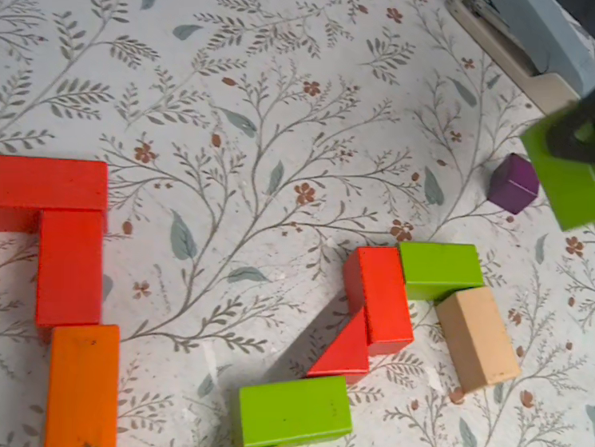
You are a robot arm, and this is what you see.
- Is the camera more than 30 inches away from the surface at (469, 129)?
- no
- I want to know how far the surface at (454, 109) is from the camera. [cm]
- Depth: 45.9 centimeters.
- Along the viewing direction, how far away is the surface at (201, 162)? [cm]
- 36.8 centimeters or so.
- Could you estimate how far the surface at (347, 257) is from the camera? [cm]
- Somewhere near 36.6 centimeters.
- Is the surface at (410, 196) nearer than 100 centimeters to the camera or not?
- yes
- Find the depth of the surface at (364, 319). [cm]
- Roughly 31.8 centimeters from the viewpoint.
